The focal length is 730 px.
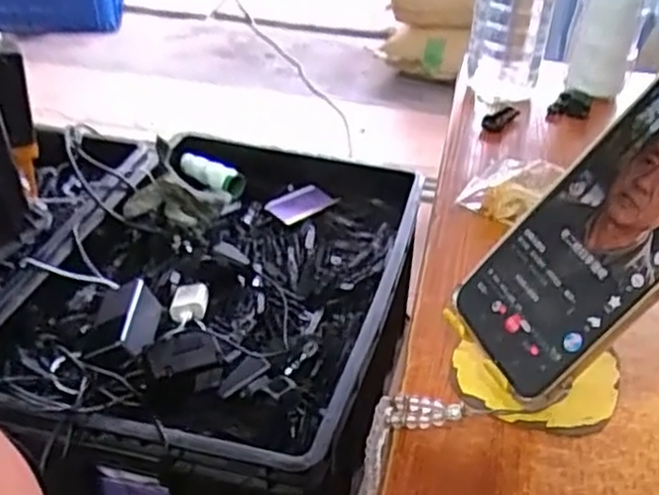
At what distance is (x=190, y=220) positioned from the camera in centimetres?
106.1

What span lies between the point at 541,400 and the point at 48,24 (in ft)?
8.420

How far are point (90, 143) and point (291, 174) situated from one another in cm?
30.5

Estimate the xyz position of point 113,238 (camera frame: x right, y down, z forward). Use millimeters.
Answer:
(-296, -11, 1052)

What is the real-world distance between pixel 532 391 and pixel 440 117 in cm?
174.5

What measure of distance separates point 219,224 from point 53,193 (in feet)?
0.874

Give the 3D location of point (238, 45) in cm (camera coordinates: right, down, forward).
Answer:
(-28.3, -63.6, 241.0)

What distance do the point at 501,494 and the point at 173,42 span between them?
2.304 metres

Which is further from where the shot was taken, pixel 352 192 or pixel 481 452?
pixel 352 192

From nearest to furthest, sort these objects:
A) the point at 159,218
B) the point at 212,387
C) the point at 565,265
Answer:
1. the point at 565,265
2. the point at 212,387
3. the point at 159,218

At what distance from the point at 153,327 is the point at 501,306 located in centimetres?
63.6

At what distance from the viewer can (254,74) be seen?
222.7 cm

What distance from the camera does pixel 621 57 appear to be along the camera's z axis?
70.0cm

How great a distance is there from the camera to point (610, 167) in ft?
1.135

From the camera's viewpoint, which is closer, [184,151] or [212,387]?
[212,387]

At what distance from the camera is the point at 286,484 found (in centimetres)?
71.5

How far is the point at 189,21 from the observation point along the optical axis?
2.513 meters

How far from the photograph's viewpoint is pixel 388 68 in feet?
7.271

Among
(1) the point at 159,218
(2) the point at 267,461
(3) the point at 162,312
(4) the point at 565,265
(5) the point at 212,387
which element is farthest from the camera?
(1) the point at 159,218

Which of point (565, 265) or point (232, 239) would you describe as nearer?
point (565, 265)

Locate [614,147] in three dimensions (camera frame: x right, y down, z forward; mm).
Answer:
(138, -49, 347)

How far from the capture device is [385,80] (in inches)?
87.94

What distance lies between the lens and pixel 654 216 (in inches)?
12.63
